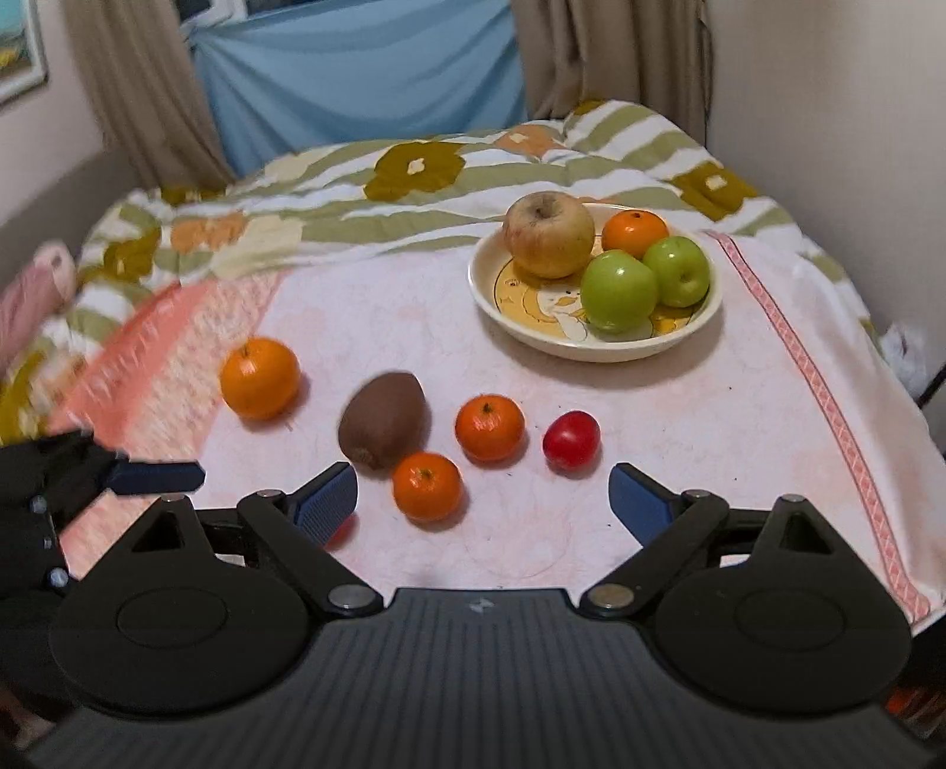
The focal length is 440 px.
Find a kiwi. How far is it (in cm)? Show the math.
Position in the image: (382, 423)
Endpoints: (344, 410), (423, 427)
Apparent span = √((423 − 344)² + (427 − 410)²) = 81 px
Physical span ≈ 4.8 cm
Depth = focal length × physical span / apparent span = 440 × 4.8 / 81 = 26.1 cm
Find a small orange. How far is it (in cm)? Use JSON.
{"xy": [261, 375], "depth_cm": 27.3}
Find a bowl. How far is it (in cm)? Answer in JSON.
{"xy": [540, 310], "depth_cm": 33.2}
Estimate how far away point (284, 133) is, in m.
1.38
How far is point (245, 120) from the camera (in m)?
1.31
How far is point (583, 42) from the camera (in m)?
0.97
